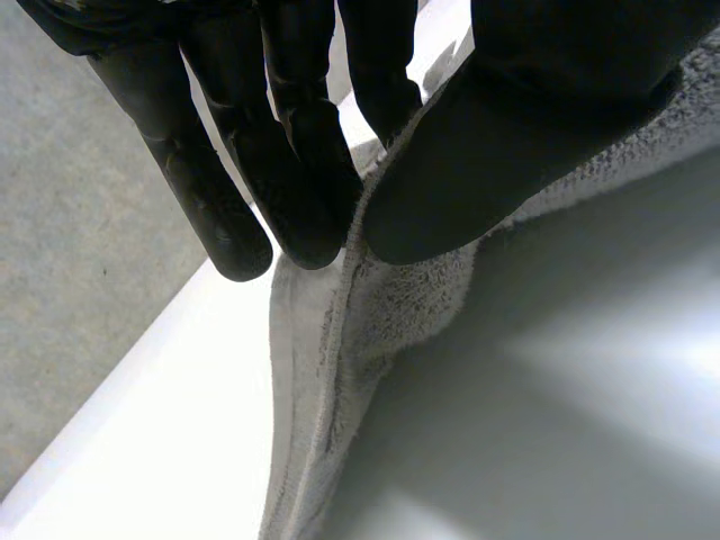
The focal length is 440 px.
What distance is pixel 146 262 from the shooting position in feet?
2.185

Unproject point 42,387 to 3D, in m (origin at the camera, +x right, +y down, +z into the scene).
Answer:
(-0.451, 0.161, 0.619)

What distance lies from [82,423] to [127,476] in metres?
0.181

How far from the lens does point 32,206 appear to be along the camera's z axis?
1.921 feet

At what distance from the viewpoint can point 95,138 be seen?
2.007 feet

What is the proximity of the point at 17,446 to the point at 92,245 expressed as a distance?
29.9 centimetres

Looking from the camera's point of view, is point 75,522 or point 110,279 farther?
point 110,279

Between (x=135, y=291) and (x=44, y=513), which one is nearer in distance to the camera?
(x=44, y=513)

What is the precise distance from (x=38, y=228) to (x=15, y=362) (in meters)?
0.187

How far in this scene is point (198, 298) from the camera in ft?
2.051

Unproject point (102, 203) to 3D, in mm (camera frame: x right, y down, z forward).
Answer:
(-369, -101, 626)

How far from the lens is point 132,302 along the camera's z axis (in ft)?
2.173

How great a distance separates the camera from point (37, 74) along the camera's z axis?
571 millimetres

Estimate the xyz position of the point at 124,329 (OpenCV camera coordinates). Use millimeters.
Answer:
(-357, 84, 662)

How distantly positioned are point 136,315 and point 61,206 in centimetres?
18.4

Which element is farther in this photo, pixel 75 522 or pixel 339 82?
pixel 339 82

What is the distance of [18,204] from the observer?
0.578 m

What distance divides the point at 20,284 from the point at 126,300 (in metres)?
0.130

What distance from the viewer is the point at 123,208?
64.0cm

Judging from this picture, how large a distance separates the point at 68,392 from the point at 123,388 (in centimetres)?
10.7

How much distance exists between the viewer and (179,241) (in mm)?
685
